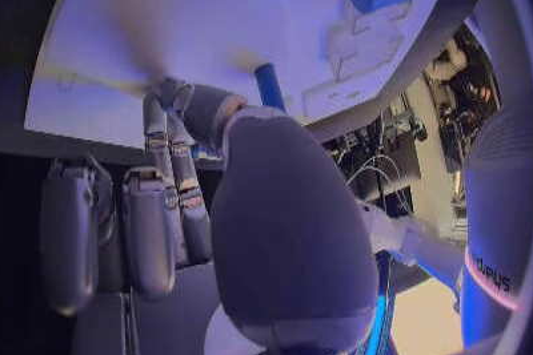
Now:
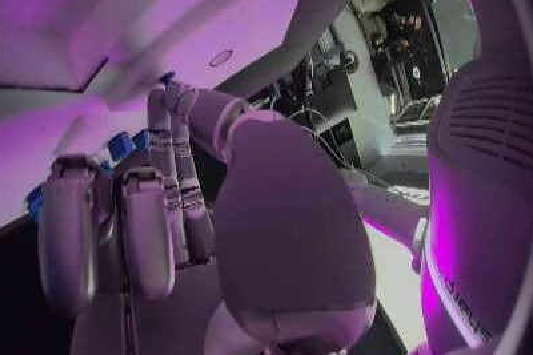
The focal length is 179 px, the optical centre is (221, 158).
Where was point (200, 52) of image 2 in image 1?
[348, 90]
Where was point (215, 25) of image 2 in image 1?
[360, 79]
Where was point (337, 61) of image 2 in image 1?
[406, 127]
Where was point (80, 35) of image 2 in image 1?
[353, 68]
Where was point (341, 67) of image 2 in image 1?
[410, 133]
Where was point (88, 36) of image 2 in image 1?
[353, 70]
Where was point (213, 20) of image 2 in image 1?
[361, 77]
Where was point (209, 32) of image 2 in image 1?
[357, 82]
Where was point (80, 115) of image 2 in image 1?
[297, 96]
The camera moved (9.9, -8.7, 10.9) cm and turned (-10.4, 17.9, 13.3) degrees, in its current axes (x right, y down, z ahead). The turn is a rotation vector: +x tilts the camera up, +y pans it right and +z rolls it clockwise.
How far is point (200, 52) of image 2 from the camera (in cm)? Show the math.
In image 1: (348, 90)
Lens distortion: too large to triangulate
Depth by eye ≈ 12.2 cm
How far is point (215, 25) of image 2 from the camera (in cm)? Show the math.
In image 1: (360, 79)
Lens distortion: too large to triangulate
Depth by eye ≈ 10.3 cm
